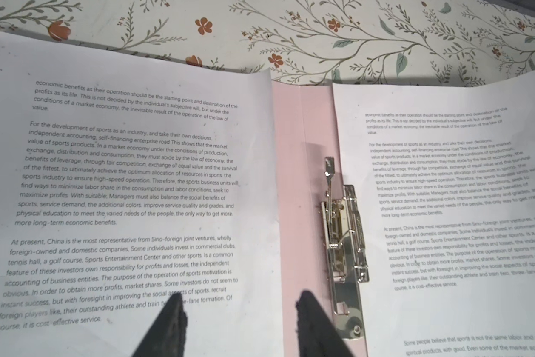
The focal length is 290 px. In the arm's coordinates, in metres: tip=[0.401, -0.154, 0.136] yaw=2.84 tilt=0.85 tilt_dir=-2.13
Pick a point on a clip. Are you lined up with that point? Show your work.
Clip: pixel (340, 211)
Where the gripper would land if lowered straight down: (189, 281)
Error right in the image ≈ 0.122 m
Error up in the image ≈ 0.048 m
Image right, in the arm's axes = (cos(yaw), sin(yaw)) = (cos(2.84), sin(2.84)) = (-0.955, 0.297)
Image up, in the arm's axes = (-sin(yaw), cos(yaw)) = (-0.297, -0.955)
Move = error right × image right + error up × image up = 0.122 × (-0.955, 0.297) + 0.048 × (-0.297, -0.955) = (-0.131, -0.010) m
Target = tip + move = (0.401, -0.154) + (-0.131, -0.010) = (0.270, -0.164) m
Distance to move = √((-0.131)² + (-0.010)²) = 0.131 m
Lined up (within 0.02 m)? 0.131 ≥ 0.02, so no
